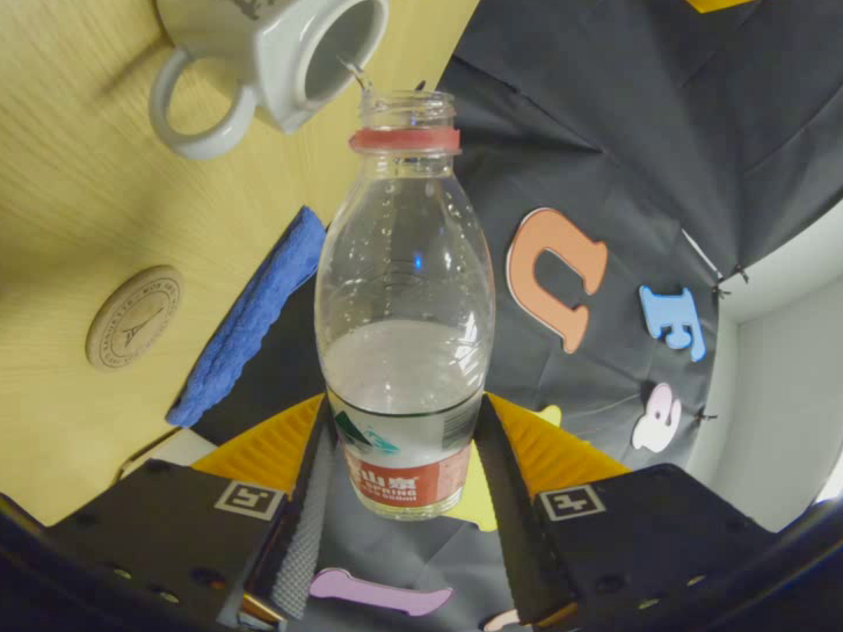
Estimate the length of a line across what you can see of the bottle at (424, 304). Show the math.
True size: about 5.0 cm
Opposite edges: (315, 304), (493, 304)
Size in the image = 493 - 315 = 178 px
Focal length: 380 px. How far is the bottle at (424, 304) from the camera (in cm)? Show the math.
Depth = focal length * true size / size in the image = 380 * 5.0 / 178 = 10.7 cm
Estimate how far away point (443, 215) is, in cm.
9.7
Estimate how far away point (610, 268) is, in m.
0.679
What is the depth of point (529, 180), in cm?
66.9
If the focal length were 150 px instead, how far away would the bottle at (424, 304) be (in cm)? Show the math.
Depth = focal length * true size / size in the image = 150 * 5.0 / 178 = 4.2 cm
